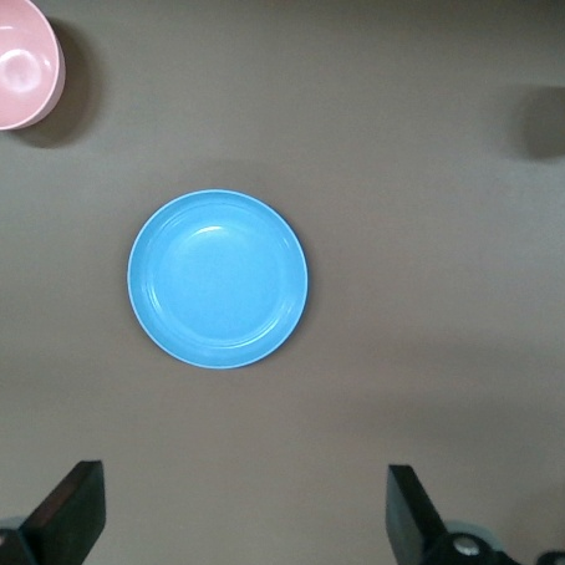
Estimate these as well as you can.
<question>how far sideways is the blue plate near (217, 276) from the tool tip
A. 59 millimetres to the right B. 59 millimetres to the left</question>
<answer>B</answer>
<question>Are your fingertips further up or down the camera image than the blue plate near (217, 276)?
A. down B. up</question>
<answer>A</answer>
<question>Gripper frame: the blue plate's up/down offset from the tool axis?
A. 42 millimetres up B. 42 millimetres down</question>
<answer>A</answer>
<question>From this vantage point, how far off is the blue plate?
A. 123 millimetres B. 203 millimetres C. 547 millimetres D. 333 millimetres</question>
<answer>C</answer>
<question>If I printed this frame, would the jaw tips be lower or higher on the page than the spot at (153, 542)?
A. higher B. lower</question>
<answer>A</answer>
